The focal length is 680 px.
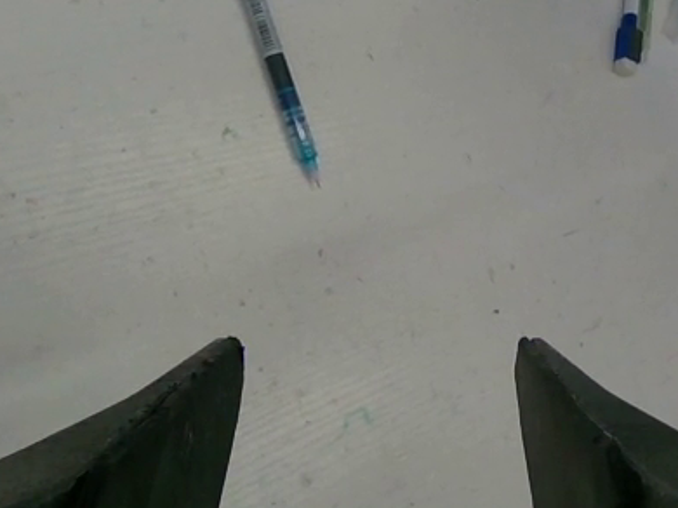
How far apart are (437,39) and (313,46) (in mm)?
73

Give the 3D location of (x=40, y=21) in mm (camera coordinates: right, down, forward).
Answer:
(-119, -94, 284)

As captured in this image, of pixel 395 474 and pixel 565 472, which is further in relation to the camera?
pixel 395 474

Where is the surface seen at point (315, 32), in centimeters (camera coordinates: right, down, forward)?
(-1.1, -10.9, 33.2)

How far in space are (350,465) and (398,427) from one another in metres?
0.03

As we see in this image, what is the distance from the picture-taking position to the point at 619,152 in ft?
1.35

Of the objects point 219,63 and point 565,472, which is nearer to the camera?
point 565,472

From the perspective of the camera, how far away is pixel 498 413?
364 millimetres

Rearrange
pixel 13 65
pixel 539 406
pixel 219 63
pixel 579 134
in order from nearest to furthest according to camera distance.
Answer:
pixel 539 406, pixel 13 65, pixel 219 63, pixel 579 134

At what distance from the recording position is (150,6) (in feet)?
0.99

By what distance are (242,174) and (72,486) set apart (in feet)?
0.80

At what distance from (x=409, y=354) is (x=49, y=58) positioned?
0.683 ft

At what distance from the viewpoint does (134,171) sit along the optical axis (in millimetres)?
296

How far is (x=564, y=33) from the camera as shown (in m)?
0.40

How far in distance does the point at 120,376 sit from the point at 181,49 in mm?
142

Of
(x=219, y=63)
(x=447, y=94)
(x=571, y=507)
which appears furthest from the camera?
(x=447, y=94)

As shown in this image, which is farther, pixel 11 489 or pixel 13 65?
pixel 13 65

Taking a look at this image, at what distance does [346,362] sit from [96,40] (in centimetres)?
18.0

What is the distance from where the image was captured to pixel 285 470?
316 mm

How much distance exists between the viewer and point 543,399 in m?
0.12

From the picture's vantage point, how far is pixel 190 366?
0.415 ft

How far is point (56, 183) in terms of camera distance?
0.930 feet

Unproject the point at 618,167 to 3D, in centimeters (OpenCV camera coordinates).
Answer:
(17.6, -5.4, 40.9)
